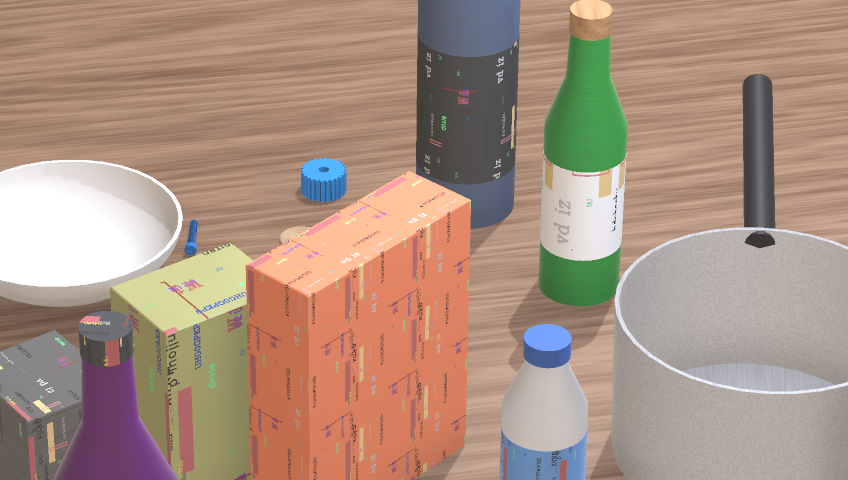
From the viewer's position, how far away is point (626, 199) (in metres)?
2.383

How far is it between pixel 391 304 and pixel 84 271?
1.252ft

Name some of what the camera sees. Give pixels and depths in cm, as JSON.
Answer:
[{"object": "bolt", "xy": [192, 238], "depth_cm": 231.5}, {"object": "bowl", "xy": [81, 230], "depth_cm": 232.6}]

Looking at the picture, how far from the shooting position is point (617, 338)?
6.715 ft

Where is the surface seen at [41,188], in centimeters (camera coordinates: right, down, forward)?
(-29.1, -3.9, 233.4)

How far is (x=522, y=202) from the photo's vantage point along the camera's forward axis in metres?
2.377

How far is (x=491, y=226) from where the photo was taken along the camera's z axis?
7.701 feet

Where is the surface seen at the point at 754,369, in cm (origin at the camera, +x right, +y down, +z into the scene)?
(23.5, 9.2, 218.4)

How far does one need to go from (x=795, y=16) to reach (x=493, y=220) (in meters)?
0.431

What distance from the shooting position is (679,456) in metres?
2.020

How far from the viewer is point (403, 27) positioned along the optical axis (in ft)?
8.571

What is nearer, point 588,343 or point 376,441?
point 376,441

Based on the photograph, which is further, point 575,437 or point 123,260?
point 123,260

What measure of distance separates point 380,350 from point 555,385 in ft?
0.423

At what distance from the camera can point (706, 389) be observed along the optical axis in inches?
77.90

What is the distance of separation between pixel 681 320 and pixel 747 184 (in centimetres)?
10.9

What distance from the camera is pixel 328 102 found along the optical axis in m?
2.504

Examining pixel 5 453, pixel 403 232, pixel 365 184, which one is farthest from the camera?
pixel 365 184
